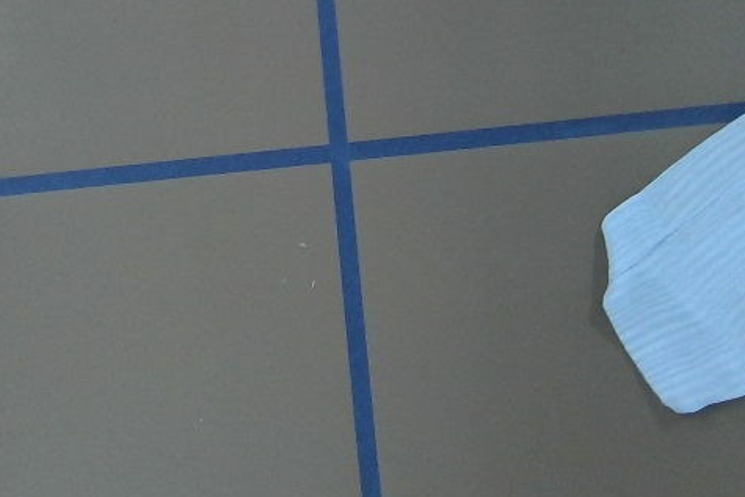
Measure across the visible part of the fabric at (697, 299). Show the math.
Actual size ≈ 13.1 cm
Edges: (697, 148), (697, 409)
Apparent size = 409 - 148 = 261 px
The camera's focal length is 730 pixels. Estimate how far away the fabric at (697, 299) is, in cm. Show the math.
Distance from the camera = focal length · actual size / apparent size = 730 · 13.1 / 261 = 36.6 cm
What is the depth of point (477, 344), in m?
0.37
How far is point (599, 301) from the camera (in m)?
0.37
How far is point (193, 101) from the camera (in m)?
0.39
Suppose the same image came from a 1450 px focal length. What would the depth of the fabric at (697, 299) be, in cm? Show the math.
Distance from the camera = focal length · actual size / apparent size = 1450 · 13.1 / 261 = 72.8 cm
